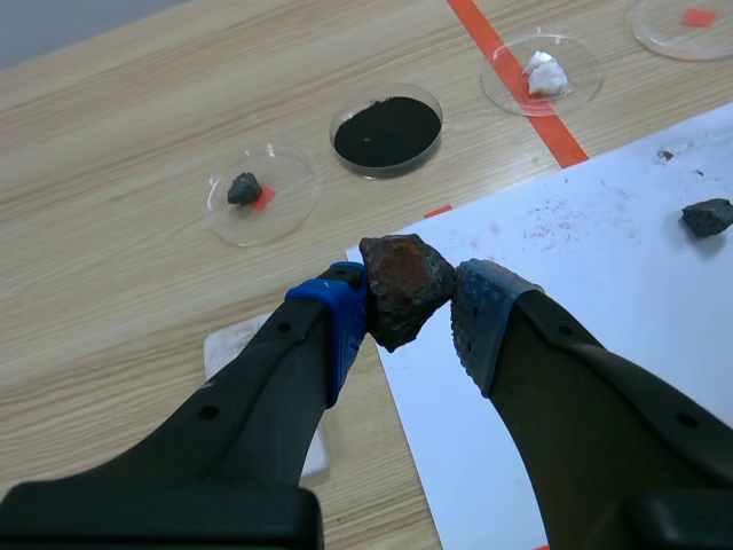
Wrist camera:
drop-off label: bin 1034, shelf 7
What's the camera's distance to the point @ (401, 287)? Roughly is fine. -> 125 mm
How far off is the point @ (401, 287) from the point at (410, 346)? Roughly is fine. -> 156 mm
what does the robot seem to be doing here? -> sorting rock samples into dishes
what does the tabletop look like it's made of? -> wood, or something wood-look
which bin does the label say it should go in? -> bin 1034
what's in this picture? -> a gripper holds a dark reddish-brown rock above a wooden table with clear dishes, some holding samples, and a sheet of white paper.
